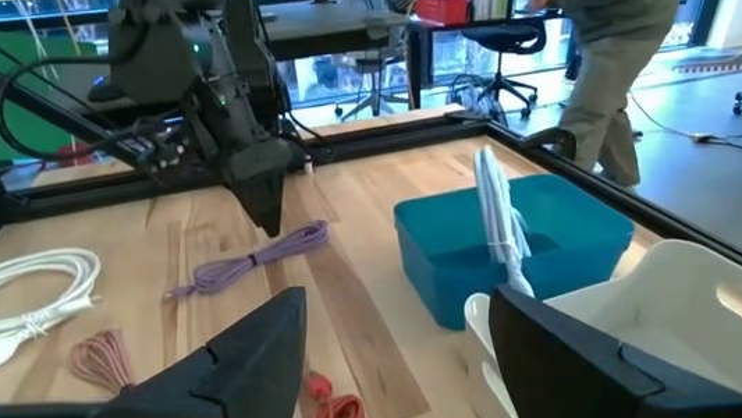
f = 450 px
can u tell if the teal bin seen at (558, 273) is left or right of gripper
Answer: right
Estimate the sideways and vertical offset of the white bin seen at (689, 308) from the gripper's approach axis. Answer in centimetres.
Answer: right 23.6 / down 12.0
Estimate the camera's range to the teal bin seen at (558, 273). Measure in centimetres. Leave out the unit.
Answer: 37.0
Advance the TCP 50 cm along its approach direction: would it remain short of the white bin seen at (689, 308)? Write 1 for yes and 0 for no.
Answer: 0
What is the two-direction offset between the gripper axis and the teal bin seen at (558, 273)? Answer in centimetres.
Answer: right 15.1 / down 11.1
